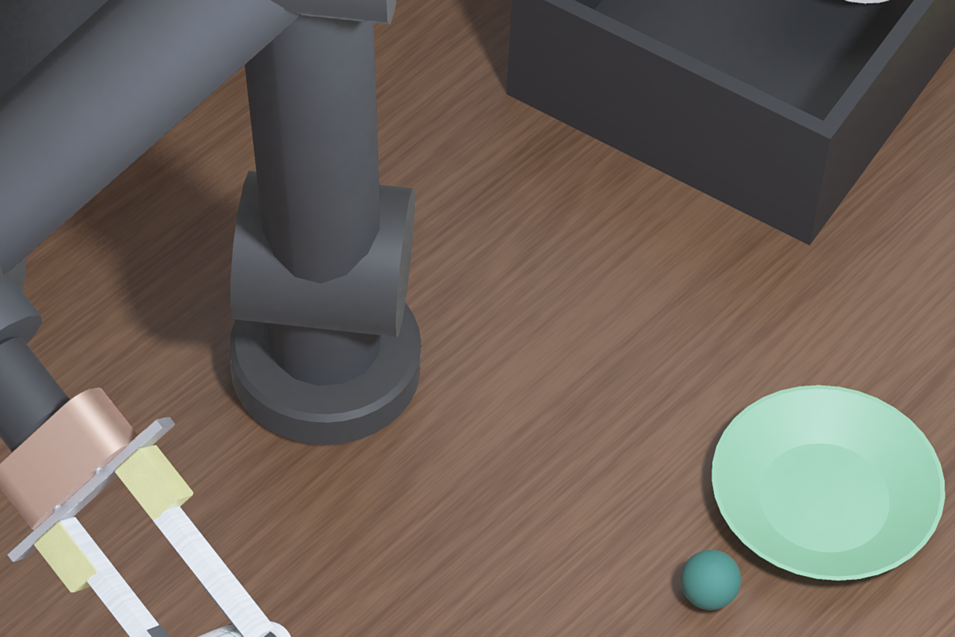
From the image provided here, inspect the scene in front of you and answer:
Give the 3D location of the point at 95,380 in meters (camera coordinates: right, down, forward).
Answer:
(-0.265, 0.043, 2.088)

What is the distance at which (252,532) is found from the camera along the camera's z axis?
6.619 ft

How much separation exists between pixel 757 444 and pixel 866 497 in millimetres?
83

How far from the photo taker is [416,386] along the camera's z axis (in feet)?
6.839

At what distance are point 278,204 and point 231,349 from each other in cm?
22.1

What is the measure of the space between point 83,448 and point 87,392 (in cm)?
3.2

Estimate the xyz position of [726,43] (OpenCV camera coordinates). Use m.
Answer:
(0.190, -0.210, 2.290)

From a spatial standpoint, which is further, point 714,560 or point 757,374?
point 757,374

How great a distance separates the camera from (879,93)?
7.052 feet

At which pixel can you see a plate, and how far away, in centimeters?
(828, 482), 205.1 centimeters

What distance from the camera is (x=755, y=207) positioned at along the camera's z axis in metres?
2.184

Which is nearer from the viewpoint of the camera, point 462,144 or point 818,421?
point 818,421

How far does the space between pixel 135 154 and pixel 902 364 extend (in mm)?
667

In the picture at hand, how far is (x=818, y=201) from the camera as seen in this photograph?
7.014ft

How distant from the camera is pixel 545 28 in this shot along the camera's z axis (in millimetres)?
2175

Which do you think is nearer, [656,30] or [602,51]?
[602,51]

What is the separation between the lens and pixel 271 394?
2043 millimetres

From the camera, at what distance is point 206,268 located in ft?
7.052
